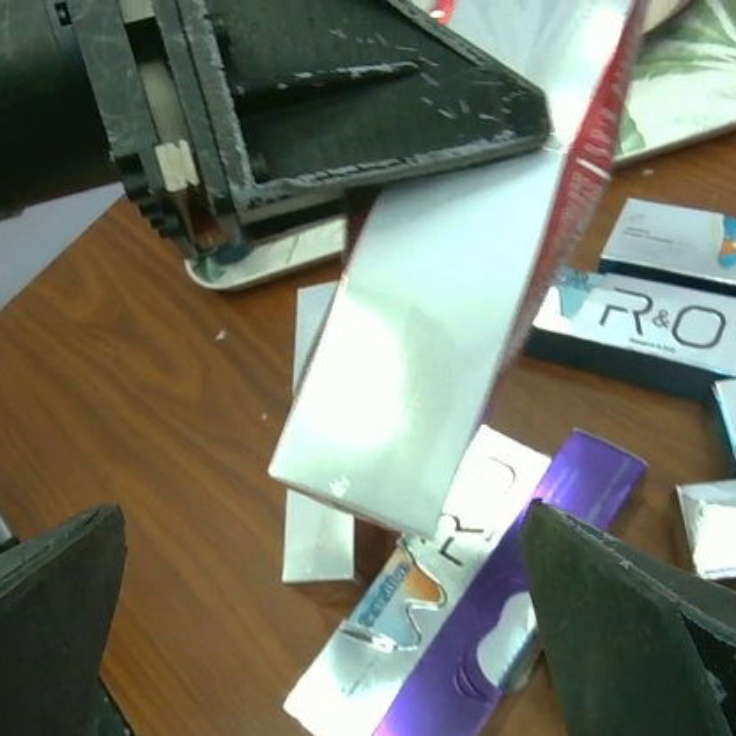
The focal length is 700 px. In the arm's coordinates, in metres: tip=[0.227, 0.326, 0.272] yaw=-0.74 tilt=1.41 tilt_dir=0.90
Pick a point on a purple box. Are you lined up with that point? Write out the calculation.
Purple box: pixel (480, 659)
Where the gripper would land, going straight down: (483, 685)
Offset right in the image ≈ 0.000 m
Offset up in the image ≈ 0.012 m
Image right, in the arm's axes = (cos(yaw), sin(yaw)) = (cos(-0.74), sin(-0.74)) = (0.738, -0.674)
Image up, in the arm's axes = (-sin(yaw), cos(yaw)) = (0.674, 0.738)
Move = offset right · image right + offset up · image up = 0.000 · (0.738, -0.674) + 0.012 · (0.674, 0.738) = (0.008, 0.009) m
New position = tip + move = (0.227, 0.326) + (0.008, 0.009) = (0.235, 0.335) m
Distance to move = √(0.008² + 0.009²) = 0.012 m
Lined up (within 0.02 m)? 0.012 < 0.02, so yes
